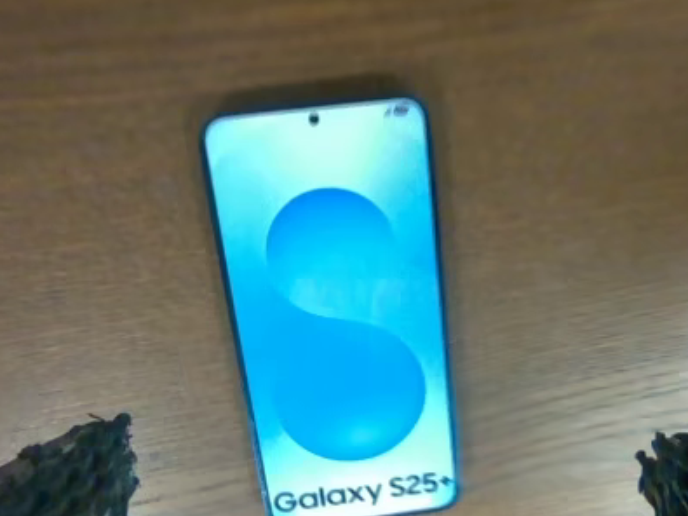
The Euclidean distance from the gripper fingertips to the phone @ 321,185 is 4.6 in.
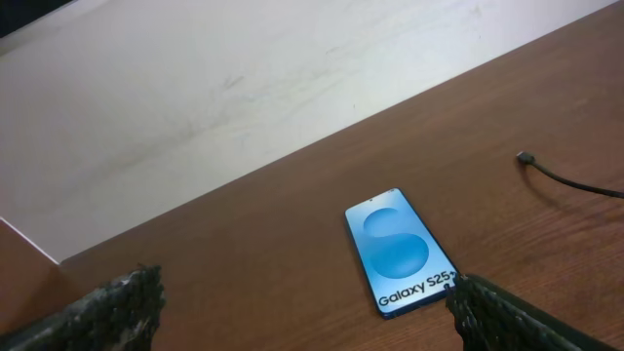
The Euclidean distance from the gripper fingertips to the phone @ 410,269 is 8.9 in.
